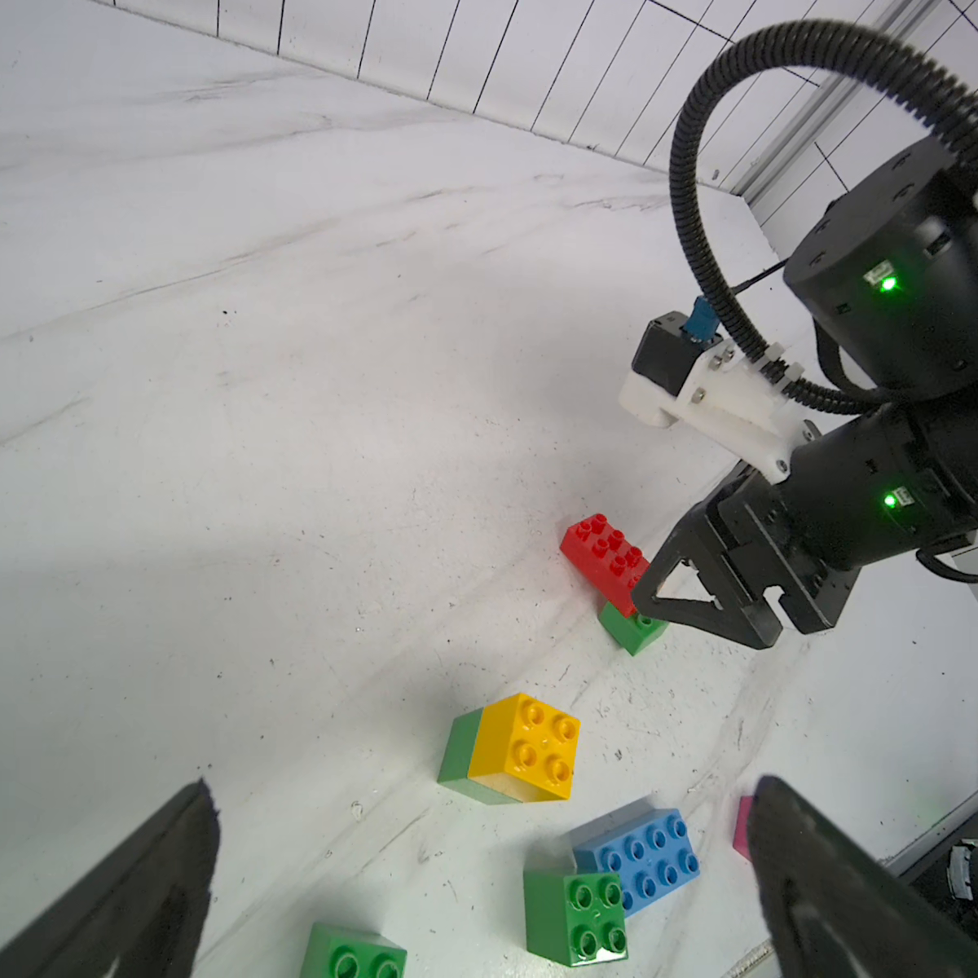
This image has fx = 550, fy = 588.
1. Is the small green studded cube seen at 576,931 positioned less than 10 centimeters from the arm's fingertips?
No
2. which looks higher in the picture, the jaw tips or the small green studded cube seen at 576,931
The jaw tips
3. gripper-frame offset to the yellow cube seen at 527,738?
Right by 2.9 centimeters / down by 10.1 centimeters / forward by 9.9 centimeters
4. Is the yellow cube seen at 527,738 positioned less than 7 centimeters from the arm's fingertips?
No
